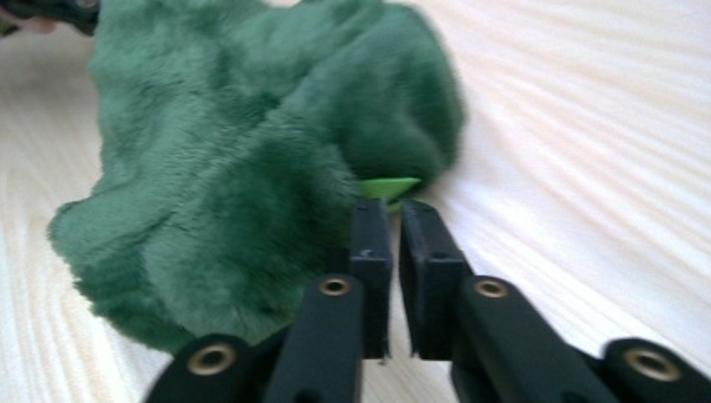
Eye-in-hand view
From the lens, the plush at (252,168) is about 0.119m away.
Relative to the camera, the spot at pixel (262,215) sits at a depth of 0.099m.
From where the picture was taken, the spot at pixel (624,83) is about 0.174m away.
Measured point to point, the spot at pixel (487,178) and the plush at (252,168) are 0.099m apart.
Measured from the camera, the spot at pixel (512,360) is 0.051m away.
Looking at the spot at pixel (681,86) and the spot at pixel (230,212), the camera sits closer to the spot at pixel (230,212).
Judging by eye, the spot at pixel (487,178) is 0.159m from the camera.
The spot at pixel (505,192) lies at roughly 0.154m from the camera.
